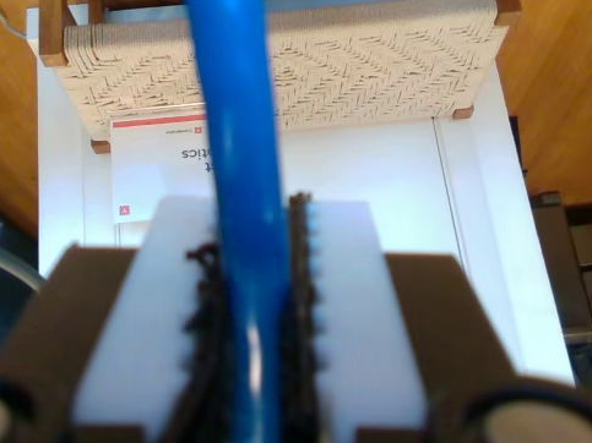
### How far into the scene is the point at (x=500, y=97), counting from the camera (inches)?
72.7 in

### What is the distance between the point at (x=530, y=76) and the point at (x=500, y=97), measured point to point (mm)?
566 mm

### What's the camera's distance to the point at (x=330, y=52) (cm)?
150.3 cm

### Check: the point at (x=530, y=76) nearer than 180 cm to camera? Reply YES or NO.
NO

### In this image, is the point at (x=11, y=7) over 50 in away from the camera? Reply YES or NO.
YES

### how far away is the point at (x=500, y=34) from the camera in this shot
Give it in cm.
149.2 cm

